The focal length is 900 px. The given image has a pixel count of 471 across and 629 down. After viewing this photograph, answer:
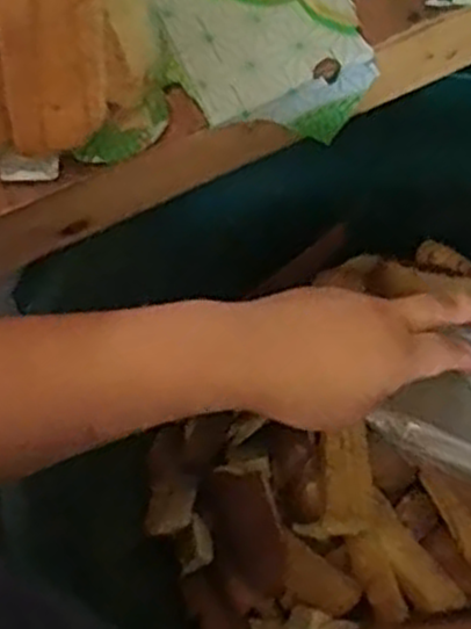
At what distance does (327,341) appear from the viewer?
0.40 metres

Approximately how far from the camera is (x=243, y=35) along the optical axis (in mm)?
434

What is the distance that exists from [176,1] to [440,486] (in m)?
0.43

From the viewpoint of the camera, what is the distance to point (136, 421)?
0.37 m

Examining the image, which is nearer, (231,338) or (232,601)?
(231,338)

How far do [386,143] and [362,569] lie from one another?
12.74 inches

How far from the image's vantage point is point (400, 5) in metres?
0.43

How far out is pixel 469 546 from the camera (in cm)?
66.7

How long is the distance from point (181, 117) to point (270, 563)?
0.38 m

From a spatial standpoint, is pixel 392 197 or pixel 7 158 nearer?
pixel 7 158

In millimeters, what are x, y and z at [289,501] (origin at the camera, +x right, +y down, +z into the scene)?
(43, 147, 711)

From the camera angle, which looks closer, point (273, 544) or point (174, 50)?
point (174, 50)

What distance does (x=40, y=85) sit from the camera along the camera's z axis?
37.7cm

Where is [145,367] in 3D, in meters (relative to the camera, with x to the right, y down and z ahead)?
(-0.036, 0.021, 0.368)

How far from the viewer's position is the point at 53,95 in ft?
1.26

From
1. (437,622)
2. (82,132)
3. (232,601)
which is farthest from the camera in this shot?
(232,601)

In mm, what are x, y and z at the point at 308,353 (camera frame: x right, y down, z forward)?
(32, 17, 392)

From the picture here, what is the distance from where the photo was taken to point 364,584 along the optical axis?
2.227 ft

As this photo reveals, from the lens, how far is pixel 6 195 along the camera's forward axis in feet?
1.41

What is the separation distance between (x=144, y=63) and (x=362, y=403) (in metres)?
0.18

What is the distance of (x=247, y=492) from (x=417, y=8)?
0.39 m

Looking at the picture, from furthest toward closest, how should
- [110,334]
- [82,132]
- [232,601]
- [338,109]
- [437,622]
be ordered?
[232,601] > [437,622] > [338,109] > [82,132] > [110,334]

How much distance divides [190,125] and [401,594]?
419mm
